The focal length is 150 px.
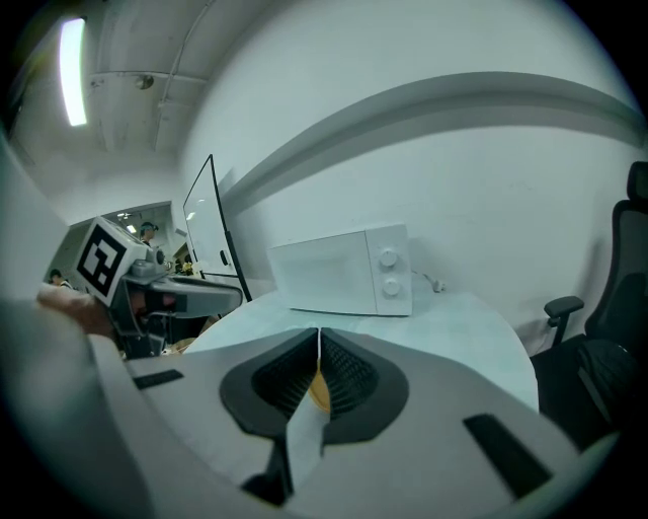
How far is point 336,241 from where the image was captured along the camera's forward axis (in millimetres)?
393

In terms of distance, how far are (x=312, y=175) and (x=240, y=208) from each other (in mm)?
821

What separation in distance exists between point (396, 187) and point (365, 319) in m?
0.543

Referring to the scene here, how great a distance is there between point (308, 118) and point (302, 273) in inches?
26.32

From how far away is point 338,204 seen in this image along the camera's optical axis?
2.462ft

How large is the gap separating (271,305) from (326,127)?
33.19 inches

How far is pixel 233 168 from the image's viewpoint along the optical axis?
3.003 feet

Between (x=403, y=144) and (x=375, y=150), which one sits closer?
(x=403, y=144)

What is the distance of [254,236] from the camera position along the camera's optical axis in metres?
1.219

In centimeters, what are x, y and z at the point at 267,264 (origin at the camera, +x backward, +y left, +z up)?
(-122.1, 46.6, -6.3)

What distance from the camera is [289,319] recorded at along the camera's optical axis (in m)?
0.506

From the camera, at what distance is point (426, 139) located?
0.456 meters

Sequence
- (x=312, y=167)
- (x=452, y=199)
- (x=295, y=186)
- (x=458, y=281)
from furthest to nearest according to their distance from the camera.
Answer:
(x=295, y=186)
(x=312, y=167)
(x=458, y=281)
(x=452, y=199)

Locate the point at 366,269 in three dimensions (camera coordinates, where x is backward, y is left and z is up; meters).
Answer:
(-0.378, -0.106, -0.032)

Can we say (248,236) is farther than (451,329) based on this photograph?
Yes

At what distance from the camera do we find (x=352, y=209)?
0.720 meters

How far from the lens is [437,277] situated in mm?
587
